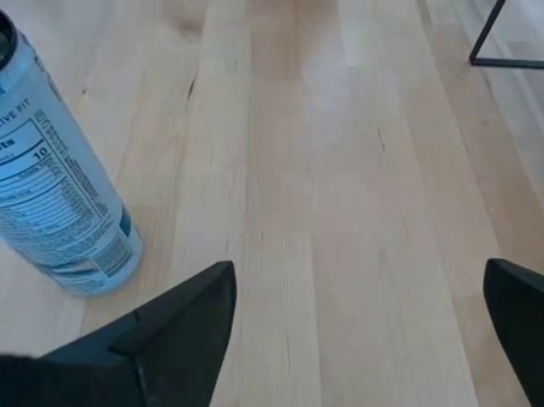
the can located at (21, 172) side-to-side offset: left 4.9 in
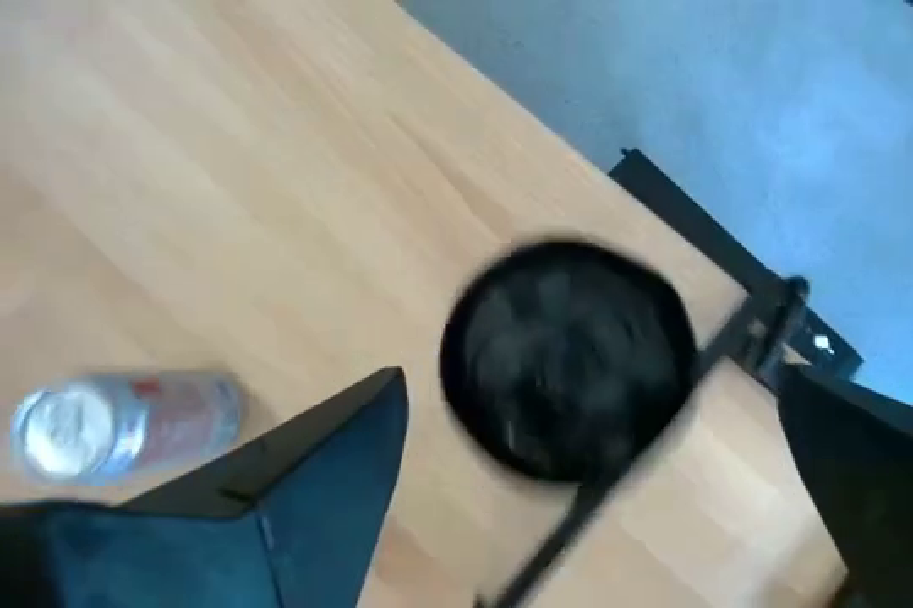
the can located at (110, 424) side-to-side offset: left 9.2 in
